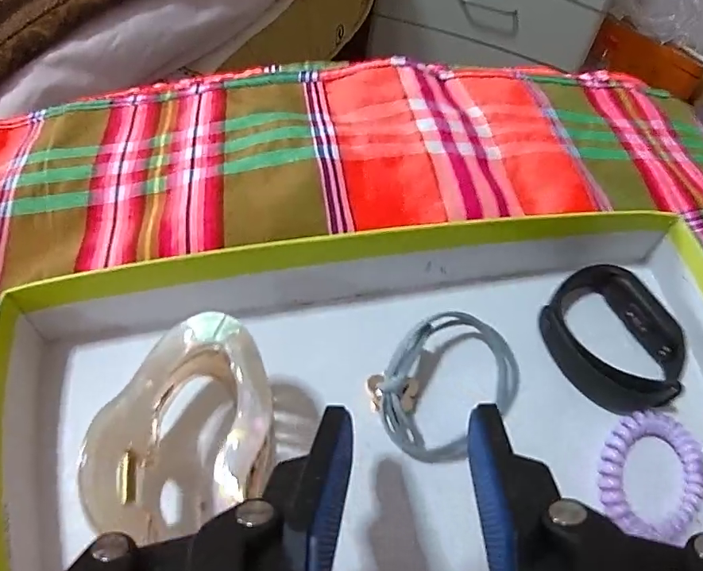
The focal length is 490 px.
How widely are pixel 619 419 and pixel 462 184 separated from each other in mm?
123

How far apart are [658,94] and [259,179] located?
0.313 m

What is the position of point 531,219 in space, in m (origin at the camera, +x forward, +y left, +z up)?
(0.174, -0.067, 0.025)

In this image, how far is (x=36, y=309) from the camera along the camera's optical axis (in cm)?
14.8

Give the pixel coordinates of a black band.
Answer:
(613, 349)

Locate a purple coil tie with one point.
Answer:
[653, 476]

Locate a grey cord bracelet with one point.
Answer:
[454, 392]

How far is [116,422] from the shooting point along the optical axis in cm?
11.3

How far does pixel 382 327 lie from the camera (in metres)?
0.178

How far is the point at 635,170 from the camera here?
24.9cm

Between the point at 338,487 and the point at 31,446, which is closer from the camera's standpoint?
the point at 338,487

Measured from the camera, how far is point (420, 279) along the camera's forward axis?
0.184m

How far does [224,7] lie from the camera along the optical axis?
437mm

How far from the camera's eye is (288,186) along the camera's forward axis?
0.668 ft

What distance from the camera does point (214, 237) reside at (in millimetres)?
189

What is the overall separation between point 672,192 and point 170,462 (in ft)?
0.954

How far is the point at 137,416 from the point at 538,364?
0.461 feet

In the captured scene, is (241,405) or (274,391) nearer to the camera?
(241,405)

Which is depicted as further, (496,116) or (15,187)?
(496,116)

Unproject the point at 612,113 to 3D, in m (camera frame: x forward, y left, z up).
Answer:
(0.279, -0.172, 0.118)
